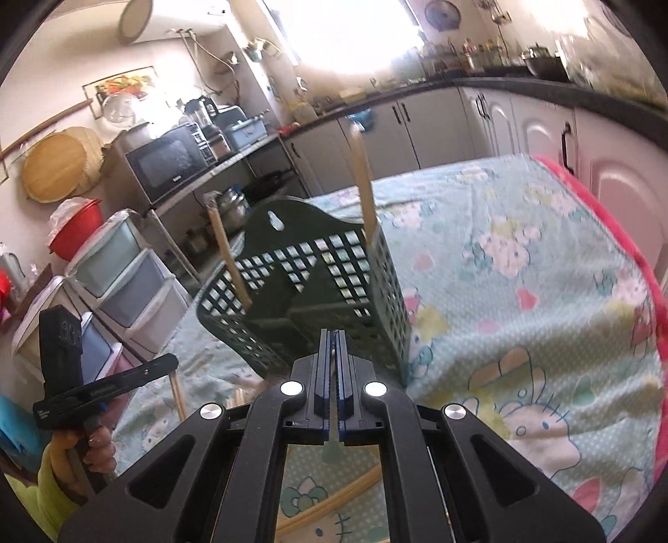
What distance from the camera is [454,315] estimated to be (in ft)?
0.766

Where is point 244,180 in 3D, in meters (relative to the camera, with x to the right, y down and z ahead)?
(-0.675, -0.730, 1.804)

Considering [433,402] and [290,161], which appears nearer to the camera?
[433,402]

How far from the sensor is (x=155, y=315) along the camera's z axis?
30.84 inches

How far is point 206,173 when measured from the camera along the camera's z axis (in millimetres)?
1057

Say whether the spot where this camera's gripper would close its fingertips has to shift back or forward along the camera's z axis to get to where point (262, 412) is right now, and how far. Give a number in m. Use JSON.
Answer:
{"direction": "back", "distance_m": 0.063}

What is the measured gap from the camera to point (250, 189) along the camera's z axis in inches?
61.62

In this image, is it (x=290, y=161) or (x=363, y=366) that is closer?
(x=363, y=366)

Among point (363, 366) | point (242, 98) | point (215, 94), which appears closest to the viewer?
point (363, 366)

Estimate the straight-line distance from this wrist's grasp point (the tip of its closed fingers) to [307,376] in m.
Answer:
0.041

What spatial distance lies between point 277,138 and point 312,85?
69.2 cm

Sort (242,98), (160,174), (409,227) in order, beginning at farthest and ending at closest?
(242,98) → (160,174) → (409,227)

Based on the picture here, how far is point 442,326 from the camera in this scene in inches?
9.04

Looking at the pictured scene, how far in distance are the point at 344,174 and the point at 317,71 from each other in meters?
1.027

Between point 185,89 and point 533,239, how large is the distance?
2075mm

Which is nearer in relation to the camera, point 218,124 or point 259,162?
point 218,124

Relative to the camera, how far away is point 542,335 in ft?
0.517

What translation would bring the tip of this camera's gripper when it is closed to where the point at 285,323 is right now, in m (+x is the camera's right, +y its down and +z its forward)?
(-0.036, 0.000, 0.058)

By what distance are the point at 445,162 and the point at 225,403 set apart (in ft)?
5.729

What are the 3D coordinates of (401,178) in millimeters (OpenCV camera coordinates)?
(158, -222, 545)

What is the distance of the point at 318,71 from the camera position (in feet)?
5.471

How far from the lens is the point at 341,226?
202 mm

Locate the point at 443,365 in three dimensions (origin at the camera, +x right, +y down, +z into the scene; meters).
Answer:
(0.094, 0.077, 0.194)

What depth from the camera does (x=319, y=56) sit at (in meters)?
1.596

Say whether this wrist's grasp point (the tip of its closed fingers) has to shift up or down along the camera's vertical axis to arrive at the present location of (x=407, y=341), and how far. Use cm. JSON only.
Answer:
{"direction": "down", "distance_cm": 2.4}

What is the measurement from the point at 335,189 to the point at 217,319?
1.757 m

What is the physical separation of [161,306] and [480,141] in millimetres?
1786
